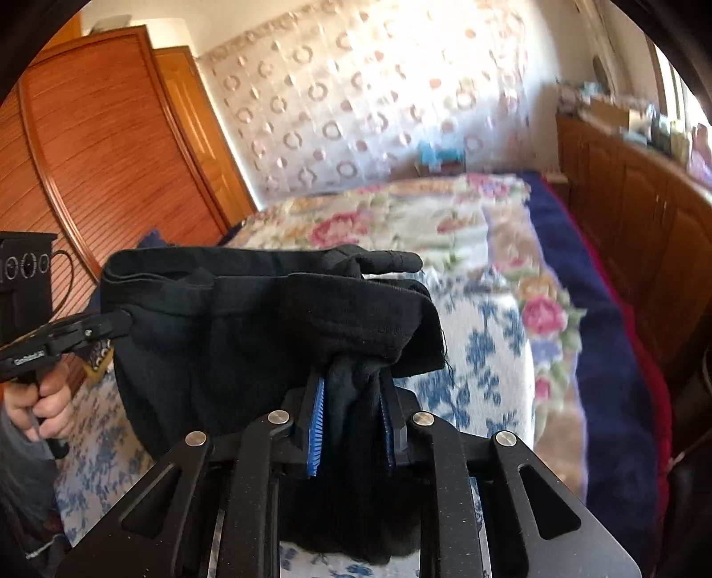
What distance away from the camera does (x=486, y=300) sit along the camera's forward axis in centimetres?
22.8

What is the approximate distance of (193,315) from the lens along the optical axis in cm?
13.5

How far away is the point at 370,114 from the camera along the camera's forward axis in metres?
1.55

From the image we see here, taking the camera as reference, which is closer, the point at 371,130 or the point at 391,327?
the point at 391,327

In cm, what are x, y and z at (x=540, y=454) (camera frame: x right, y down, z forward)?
(29.6, 24.6, 28.9)

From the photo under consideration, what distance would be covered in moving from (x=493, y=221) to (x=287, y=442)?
0.91 metres

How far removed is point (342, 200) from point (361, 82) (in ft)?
3.16

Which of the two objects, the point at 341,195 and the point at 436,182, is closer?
the point at 436,182

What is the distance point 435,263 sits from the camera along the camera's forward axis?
0.70 metres

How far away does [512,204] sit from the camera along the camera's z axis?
0.83 metres

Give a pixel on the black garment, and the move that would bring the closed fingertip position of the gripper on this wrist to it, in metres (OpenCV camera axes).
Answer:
(249, 320), offset (-0.051, -0.023, 0.004)

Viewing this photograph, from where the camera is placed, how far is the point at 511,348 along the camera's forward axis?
0.603ft

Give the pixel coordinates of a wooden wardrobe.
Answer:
[111, 147]

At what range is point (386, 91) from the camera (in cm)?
141.2

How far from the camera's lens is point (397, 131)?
1.59 m

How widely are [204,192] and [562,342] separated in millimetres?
1508

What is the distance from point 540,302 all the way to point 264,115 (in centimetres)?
209.5

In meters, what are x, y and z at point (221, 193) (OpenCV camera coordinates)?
(-1.009, -0.802, 1.919)

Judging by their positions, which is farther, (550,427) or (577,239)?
(577,239)
